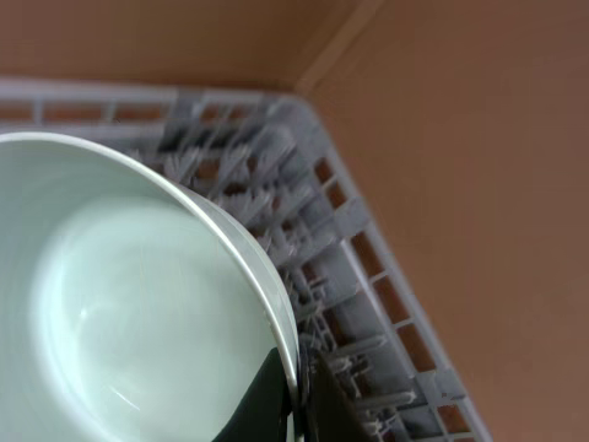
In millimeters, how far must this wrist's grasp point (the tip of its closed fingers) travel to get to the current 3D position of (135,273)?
68

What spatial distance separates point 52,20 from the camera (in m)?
0.367

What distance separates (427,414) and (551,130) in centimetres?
30.9

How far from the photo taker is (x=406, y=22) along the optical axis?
47.7 centimetres

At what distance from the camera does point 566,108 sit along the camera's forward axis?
15.13 inches

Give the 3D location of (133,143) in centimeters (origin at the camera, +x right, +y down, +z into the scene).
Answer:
(-14.8, -7.2, 36.3)

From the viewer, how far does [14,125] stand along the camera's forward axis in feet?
0.986

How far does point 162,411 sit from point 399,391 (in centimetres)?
32.5

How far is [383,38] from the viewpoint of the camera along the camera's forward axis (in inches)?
19.64

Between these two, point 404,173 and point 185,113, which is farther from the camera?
point 404,173

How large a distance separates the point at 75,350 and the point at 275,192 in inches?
13.33

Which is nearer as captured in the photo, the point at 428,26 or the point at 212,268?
the point at 212,268

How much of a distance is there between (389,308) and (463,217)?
13.8 cm

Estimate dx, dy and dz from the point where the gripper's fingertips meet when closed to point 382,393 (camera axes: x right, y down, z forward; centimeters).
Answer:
(9.2, 14.4, 31.7)

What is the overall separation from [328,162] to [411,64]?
0.556 ft

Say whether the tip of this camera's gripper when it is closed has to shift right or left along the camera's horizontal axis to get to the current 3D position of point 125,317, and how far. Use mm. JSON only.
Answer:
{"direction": "left", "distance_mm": 58}

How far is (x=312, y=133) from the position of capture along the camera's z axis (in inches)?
17.40

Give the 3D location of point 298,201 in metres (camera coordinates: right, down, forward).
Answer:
(0.005, -0.022, 0.457)

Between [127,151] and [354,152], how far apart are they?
11.48 inches

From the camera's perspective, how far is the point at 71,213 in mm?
126

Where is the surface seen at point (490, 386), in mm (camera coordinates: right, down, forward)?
(220, 185, 445)

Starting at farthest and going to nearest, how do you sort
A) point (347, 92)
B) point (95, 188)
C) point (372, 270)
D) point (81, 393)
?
point (347, 92), point (372, 270), point (81, 393), point (95, 188)

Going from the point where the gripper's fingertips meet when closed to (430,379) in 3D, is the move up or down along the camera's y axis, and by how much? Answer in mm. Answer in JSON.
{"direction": "down", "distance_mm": 122}

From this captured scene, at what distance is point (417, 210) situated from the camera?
0.484 m

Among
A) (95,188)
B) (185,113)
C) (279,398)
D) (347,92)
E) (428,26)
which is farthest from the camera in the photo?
(347,92)

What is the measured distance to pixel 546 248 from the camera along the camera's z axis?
1.324ft
